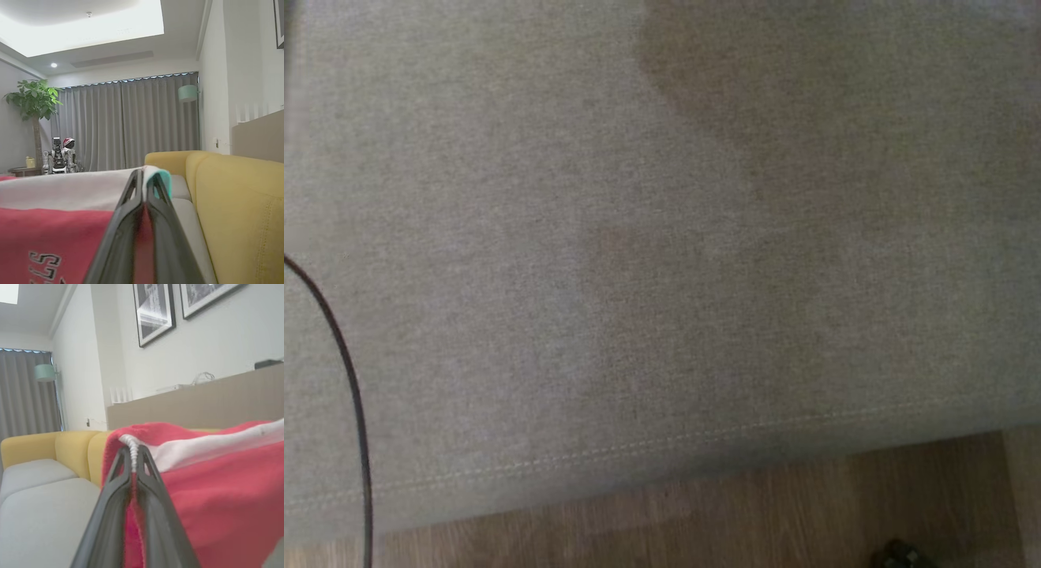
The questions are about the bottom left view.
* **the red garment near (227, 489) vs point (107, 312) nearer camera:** the red garment near (227, 489)
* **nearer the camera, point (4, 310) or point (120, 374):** point (120, 374)
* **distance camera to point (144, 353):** 1.7 m
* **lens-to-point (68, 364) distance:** 2.7 m
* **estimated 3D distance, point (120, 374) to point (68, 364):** 1.2 m
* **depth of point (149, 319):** 1.6 m
